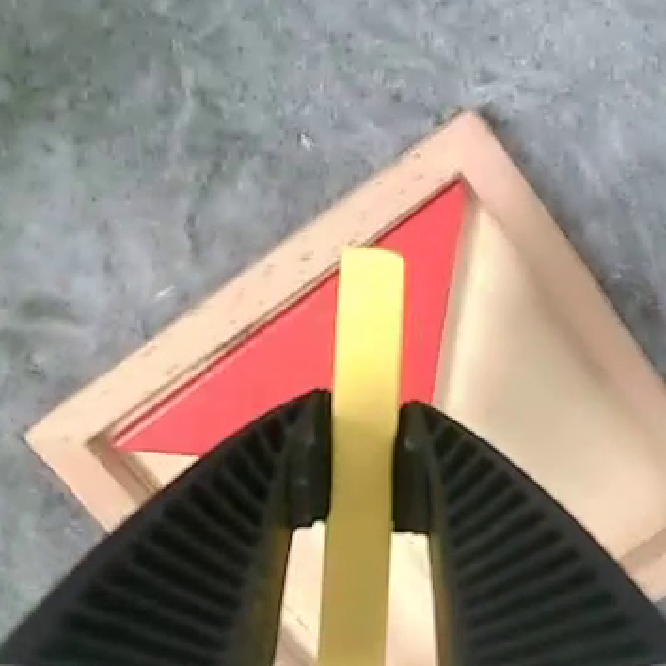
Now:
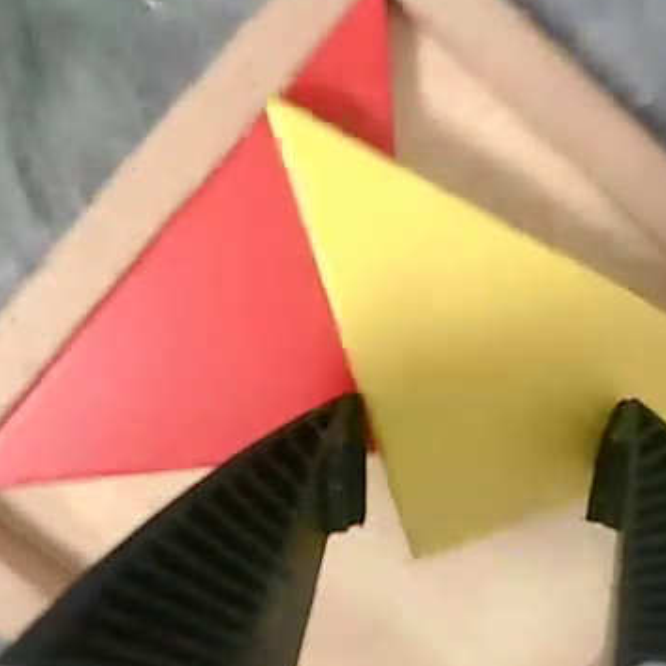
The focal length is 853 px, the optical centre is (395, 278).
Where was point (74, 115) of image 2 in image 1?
[236, 202]
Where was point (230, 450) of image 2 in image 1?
hidden
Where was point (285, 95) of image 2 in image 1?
[385, 229]
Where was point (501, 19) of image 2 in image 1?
[534, 214]
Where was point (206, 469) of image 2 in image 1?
hidden
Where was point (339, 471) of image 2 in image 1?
on the gripper
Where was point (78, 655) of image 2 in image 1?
on the gripper
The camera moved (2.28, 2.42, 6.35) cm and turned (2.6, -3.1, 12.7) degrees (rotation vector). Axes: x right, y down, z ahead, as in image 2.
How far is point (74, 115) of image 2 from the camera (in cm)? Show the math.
Same point in image 1: (236, 202)
Lens distortion: small
With the camera's turn undone = (236, 202) rotated by (-2.6, 3.1, -12.7) degrees = (275, 272)
Parallax in x = 275 - 74 = 201 px
Pixels from centre = 275 - 395 = -120 px
Depth = (focal length * move right - pixels from centre * move ahead) / parallax = (853 * 2.28 - (-120) * 6.35) / 201 = (1944.84 - (-762)) / 201 = 2706.84 / 201 = 13.5 cm
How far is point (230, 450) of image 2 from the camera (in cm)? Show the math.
Same point in image 1: hidden, so can't triangulate
Depth ~ 13.7 cm
